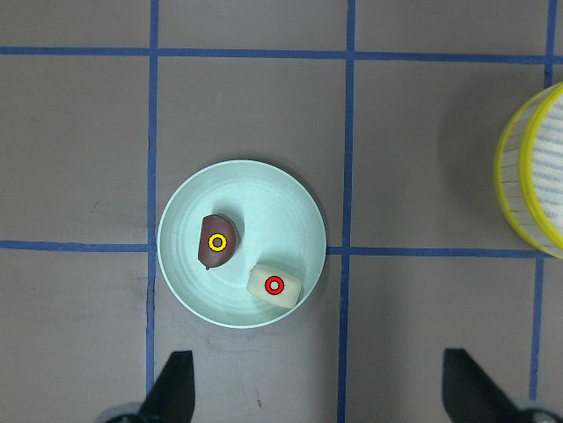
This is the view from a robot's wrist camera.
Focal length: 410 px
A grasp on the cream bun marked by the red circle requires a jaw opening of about 3.9 cm.
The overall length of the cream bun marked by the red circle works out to 6.2 cm.
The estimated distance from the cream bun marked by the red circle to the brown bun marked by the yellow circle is 8.2 cm.
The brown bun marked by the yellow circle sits 46.8 cm from the camera.
